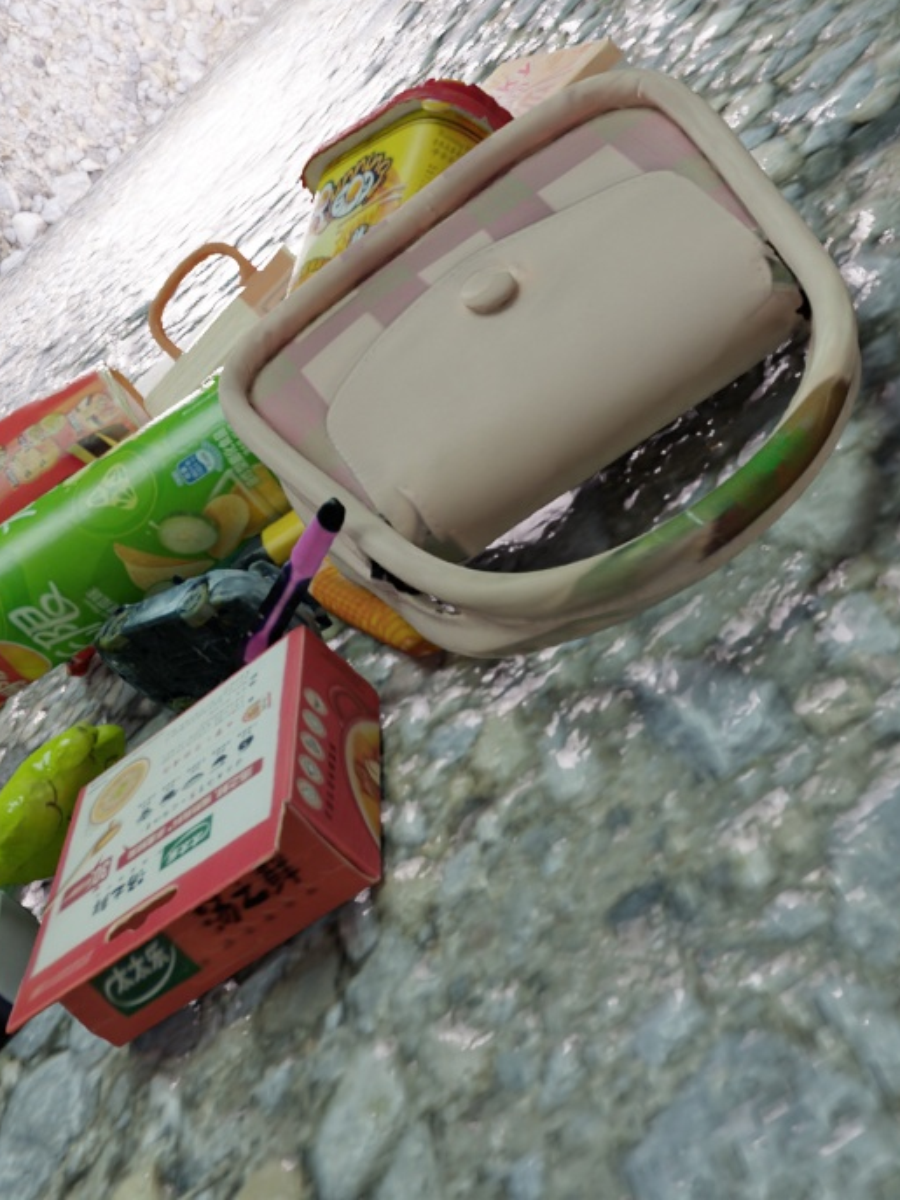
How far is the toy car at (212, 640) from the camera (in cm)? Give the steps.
Opposite edges: (114, 673), (285, 572)
Actual size ~ 8.0 cm
Apparent size = sqrt((285 - 114)**2 + (673 - 572)**2) = 199 px
Focal length ~ 1600 px
Depth = focal length * actual size / apparent size = 1600 * 8.0 / 199 = 64.3 cm
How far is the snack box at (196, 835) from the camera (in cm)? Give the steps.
Opposite edges: (10, 1016), (382, 731)
Actual size ~ 15.2 cm
Apparent size = sqrt((382 - 10)**2 + (1016 - 731)**2) = 469 px
Depth = focal length * actual size / apparent size = 1600 * 15.2 / 469 = 51.9 cm
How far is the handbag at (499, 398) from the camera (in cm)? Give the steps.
Opposite edges: (336, 568), (794, 208)
Actual size ~ 18.5 cm
Apparent size = sqrt((794 - 336)**2 + (568 - 208)**2) = 583 px
Depth = focal length * actual size / apparent size = 1600 * 18.5 / 583 = 50.8 cm
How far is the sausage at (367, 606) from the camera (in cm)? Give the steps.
Opposite edges: (318, 571), (437, 656)
Actual size ~ 5.6 cm
Apparent size = sqrt((437 - 318)**2 + (656 - 571)**2) = 146 px
Depth = focal length * actual size / apparent size = 1600 * 5.6 / 146 = 61.4 cm
